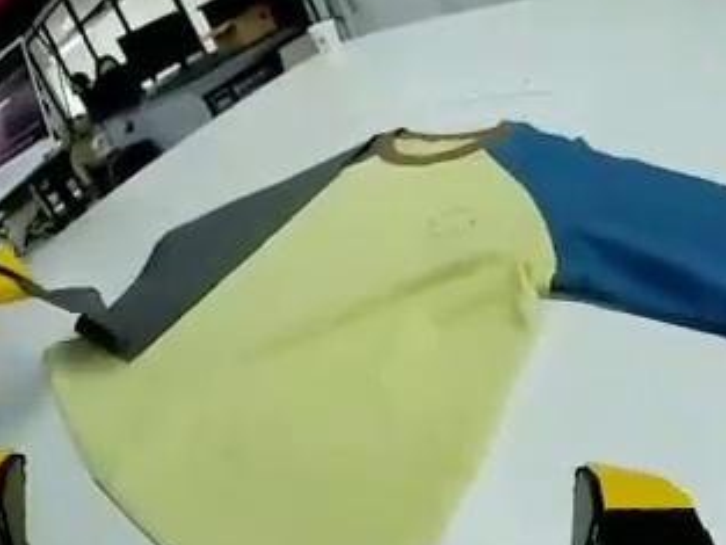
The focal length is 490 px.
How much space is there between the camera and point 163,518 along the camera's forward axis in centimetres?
21.0

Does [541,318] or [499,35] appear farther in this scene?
[499,35]

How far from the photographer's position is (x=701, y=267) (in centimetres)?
21.2

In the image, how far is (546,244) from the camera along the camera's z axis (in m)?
0.281

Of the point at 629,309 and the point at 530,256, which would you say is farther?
the point at 530,256

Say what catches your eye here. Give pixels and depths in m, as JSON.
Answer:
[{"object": "table", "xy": [676, 59], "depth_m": 0.438}]

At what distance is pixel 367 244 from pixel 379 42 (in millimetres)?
891

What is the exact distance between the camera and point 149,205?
66.4 cm

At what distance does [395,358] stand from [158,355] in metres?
0.184

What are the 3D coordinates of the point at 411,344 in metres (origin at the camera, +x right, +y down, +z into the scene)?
(0.026, 0.038, 0.259)

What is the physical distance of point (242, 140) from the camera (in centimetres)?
76.8

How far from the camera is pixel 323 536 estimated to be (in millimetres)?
182

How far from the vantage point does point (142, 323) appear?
15.13 inches

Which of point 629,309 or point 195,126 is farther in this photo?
point 195,126

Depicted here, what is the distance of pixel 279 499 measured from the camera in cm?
20.4

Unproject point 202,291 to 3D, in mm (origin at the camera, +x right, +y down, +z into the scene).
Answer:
(-132, 16, 392)

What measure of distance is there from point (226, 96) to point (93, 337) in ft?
7.462

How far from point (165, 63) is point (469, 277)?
3.181m
